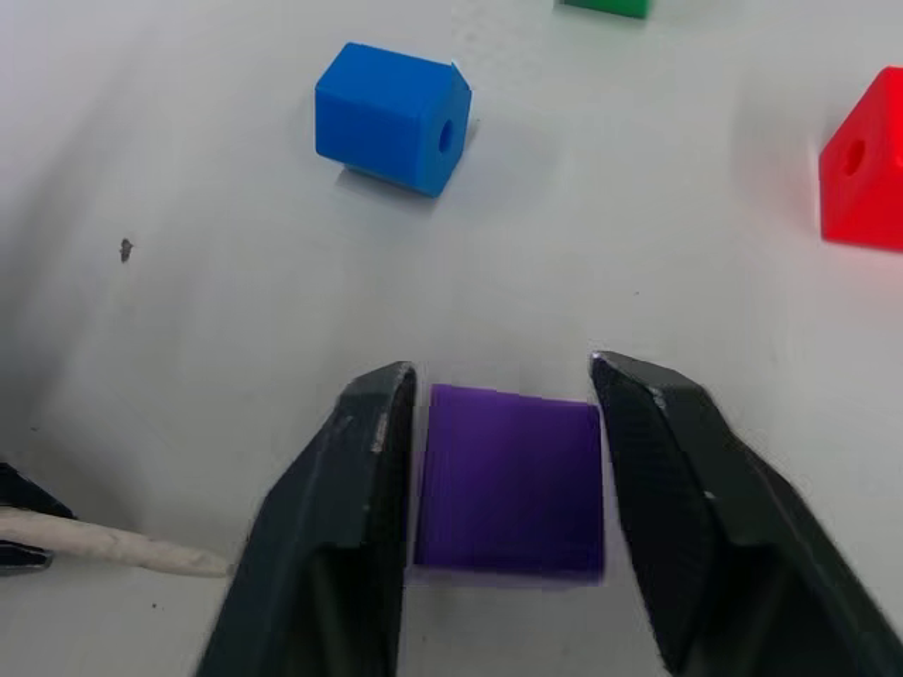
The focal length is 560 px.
| camera depth of the purple block | 8.7cm. |
| estimated width of the purple block | 2.9cm. |
